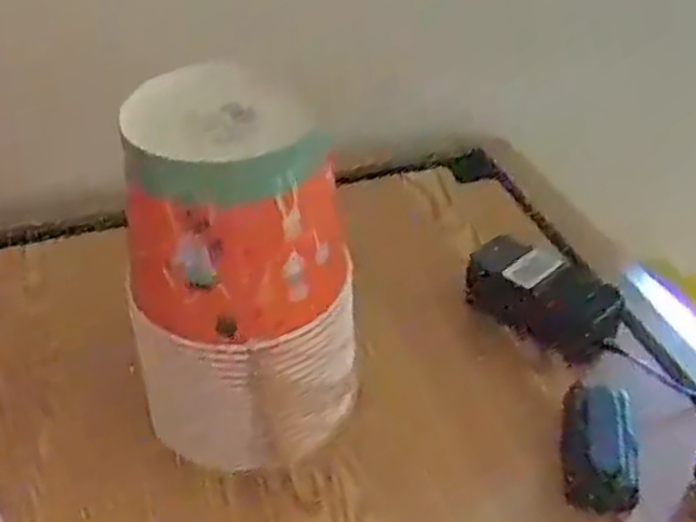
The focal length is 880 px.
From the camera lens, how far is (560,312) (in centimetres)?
74.2

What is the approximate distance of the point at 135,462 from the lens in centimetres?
65.2

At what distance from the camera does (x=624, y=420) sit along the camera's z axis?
2.166ft

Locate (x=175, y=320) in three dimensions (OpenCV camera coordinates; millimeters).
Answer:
(-111, 38, 562)

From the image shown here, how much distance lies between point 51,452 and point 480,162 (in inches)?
19.94

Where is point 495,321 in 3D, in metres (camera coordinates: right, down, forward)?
(0.130, 0.054, 0.780)

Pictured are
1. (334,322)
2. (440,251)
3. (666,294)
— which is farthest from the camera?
(440,251)

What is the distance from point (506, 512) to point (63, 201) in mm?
536

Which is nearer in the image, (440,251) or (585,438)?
(585,438)

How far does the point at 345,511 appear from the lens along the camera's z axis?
613mm

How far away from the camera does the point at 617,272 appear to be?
0.840 meters

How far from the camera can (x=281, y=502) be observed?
62.2 centimetres

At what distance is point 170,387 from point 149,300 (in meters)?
0.113

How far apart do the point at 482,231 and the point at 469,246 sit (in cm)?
2.2

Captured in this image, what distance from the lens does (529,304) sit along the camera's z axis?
2.450 feet

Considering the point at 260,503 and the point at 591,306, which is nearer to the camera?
the point at 260,503

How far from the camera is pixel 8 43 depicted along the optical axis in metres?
0.866

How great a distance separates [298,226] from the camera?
0.543m

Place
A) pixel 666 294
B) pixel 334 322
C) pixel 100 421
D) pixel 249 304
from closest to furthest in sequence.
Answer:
pixel 249 304 → pixel 334 322 → pixel 100 421 → pixel 666 294

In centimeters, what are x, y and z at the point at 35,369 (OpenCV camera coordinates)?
(-26.6, 9.2, 73.7)

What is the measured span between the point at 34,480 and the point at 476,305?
40.2cm

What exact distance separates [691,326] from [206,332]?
1.440 ft

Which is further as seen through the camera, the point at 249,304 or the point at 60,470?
the point at 60,470
